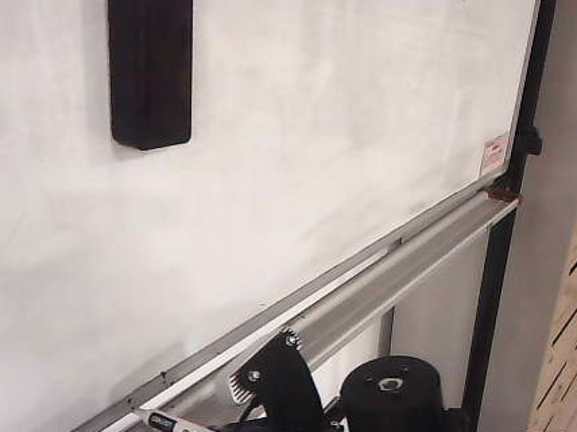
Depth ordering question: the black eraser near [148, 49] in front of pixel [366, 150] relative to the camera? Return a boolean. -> true
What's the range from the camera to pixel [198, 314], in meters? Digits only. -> 0.564
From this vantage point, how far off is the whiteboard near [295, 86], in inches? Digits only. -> 22.5
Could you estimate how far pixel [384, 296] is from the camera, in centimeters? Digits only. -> 74.6
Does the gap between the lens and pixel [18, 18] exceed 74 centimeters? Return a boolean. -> false
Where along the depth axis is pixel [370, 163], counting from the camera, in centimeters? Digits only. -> 73.4
